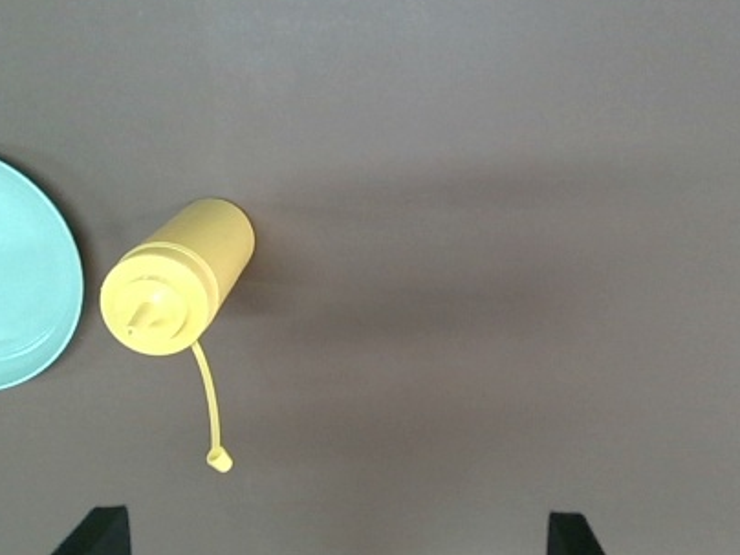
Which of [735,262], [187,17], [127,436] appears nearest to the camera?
[187,17]

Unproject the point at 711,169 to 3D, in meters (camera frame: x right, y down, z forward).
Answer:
(0.267, -0.085, 0.543)

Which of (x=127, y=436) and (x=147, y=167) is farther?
(x=127, y=436)

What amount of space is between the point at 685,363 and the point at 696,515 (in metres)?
0.154

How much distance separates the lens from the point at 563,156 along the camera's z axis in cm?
54.1

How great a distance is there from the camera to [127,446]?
62.0cm

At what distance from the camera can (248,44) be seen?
521mm

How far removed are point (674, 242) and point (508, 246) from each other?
0.442 ft

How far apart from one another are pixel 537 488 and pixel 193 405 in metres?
0.310

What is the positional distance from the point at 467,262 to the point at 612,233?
11.8cm

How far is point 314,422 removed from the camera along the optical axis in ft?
2.007

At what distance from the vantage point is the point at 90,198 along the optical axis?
0.557 m

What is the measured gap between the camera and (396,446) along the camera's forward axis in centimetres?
61.7

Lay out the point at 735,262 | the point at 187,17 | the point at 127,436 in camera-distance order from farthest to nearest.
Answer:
the point at 127,436 > the point at 735,262 > the point at 187,17

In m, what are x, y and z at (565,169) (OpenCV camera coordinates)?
(0.151, -0.084, 0.544)

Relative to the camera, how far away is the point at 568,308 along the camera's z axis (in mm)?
577

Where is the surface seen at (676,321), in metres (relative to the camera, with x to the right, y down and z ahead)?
(0.255, 0.037, 0.580)

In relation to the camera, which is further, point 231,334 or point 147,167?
point 231,334

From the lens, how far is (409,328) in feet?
1.918

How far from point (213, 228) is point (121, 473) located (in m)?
0.274

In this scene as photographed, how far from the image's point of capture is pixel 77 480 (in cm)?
63.1

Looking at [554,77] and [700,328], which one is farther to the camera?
[700,328]

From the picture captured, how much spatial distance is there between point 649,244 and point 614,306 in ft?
0.190
